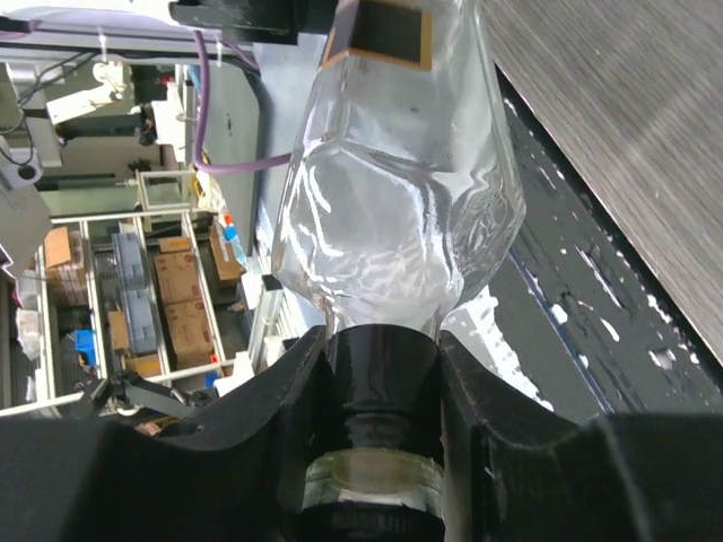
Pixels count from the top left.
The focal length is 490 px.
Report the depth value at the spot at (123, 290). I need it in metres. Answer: Maybe 3.714 metres.
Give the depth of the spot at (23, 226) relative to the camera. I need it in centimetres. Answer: 77.1 centimetres from the camera.
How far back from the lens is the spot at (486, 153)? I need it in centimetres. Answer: Somewhere near 14.1 centimetres.
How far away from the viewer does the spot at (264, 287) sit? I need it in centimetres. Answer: Roughly 77.6 centimetres from the viewpoint.
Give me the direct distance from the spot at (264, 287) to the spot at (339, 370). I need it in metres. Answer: I'd say 0.680 metres.
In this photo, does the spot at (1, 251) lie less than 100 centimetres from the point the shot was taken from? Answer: yes
